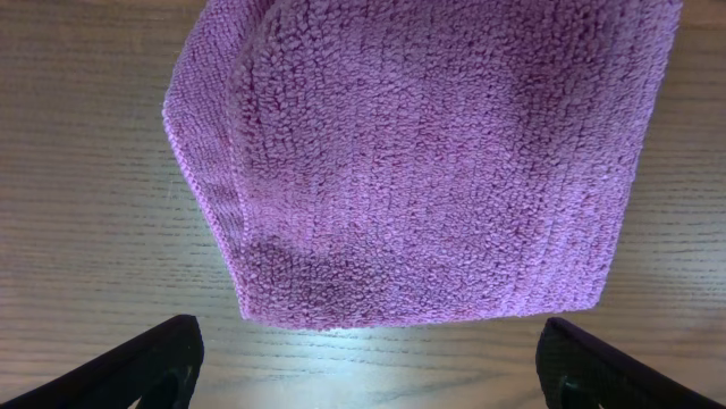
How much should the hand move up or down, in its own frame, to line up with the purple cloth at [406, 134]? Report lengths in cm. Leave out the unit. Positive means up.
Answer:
3.9
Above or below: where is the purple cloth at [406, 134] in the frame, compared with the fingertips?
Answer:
above
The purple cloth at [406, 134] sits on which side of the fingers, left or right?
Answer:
right
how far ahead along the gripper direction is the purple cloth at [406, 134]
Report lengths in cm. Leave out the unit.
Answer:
5.1
